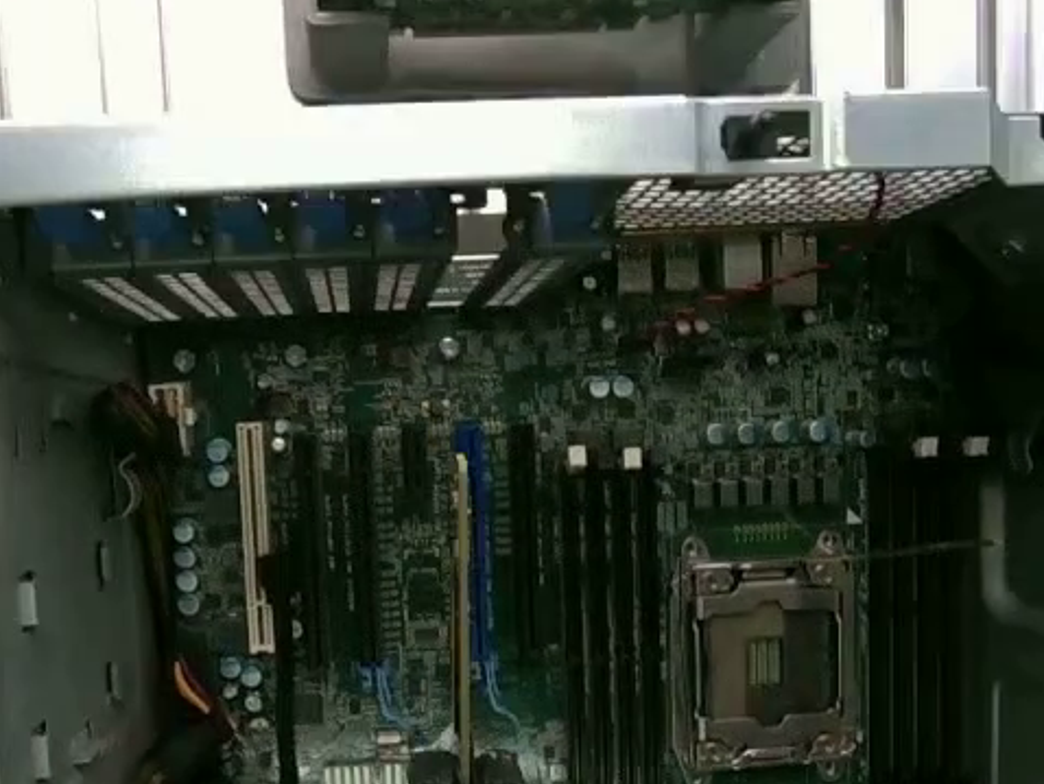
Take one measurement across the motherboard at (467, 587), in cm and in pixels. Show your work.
True span ≈ 31.1 cm
Endpoints: (175, 589), (956, 584)
Span in pixels = sqrt((956 - 175)^2 + (589 - 584)^2) = 781 px
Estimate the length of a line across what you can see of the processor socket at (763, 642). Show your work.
True span ≈ 8.3 cm
Endpoints: (760, 560), (769, 765)
Span in pixels = sqrt((769 - 760)^2 + (765 - 560)^2) = 205 px
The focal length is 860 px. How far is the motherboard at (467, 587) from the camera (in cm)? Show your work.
Distance from the camera = focal length * true span / span in pixels = 860 * 31.1 / 781 = 34.2 cm
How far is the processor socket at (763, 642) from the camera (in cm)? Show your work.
Distance from the camera = focal length * true span / span in pixels = 860 * 8.3 / 205 = 34.8 cm
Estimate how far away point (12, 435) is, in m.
0.205
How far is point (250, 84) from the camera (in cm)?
33.4
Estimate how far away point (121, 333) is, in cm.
30.4
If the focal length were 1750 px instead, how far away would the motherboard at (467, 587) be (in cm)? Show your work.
Distance from the camera = focal length * true span / span in pixels = 1750 * 31.1 / 781 = 69.7 cm
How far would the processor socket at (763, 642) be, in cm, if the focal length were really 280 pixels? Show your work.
Distance from the camera = focal length * true span / span in pixels = 280 * 8.3 / 205 = 11.3 cm
